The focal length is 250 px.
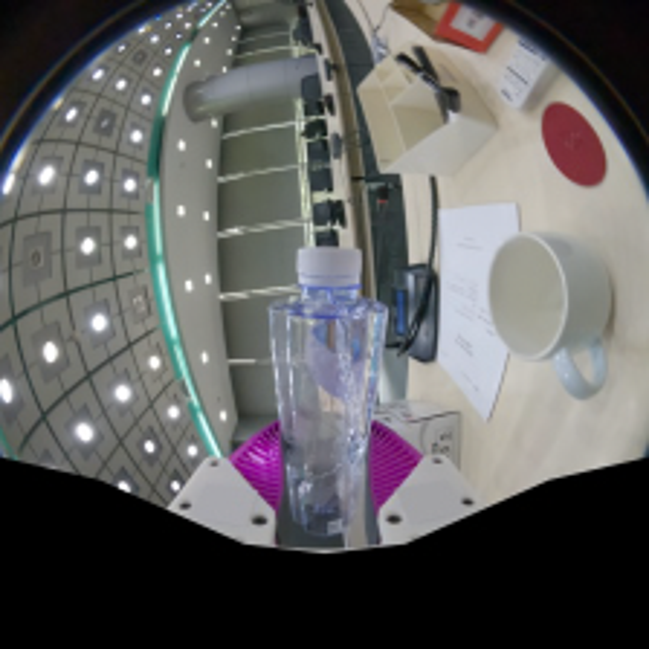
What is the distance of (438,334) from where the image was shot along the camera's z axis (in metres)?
0.461

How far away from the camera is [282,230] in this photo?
4.906 meters

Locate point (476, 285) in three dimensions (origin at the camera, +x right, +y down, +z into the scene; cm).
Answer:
(21.5, -5.4, 31.3)

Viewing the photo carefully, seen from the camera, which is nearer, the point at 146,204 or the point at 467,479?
the point at 467,479

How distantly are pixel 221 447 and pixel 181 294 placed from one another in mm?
2842

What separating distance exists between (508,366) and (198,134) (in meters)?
5.411

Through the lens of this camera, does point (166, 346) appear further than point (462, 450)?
Yes

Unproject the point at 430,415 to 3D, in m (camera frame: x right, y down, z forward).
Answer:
(0.178, 0.158, 0.386)

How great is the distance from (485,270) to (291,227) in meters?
5.084

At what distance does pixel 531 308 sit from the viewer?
0.495 ft

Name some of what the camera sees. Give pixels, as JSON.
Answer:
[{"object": "clear water bottle", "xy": [325, 392]}, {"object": "white mug", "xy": [543, 296]}]

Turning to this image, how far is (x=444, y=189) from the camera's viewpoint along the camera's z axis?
1.149 feet

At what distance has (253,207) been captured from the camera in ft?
15.714

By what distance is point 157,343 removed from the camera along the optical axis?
2.632 meters

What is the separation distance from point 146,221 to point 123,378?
1.929 metres

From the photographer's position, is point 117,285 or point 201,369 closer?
point 117,285

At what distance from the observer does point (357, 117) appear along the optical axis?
1.271 m

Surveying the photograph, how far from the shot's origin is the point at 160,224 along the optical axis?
8.989ft
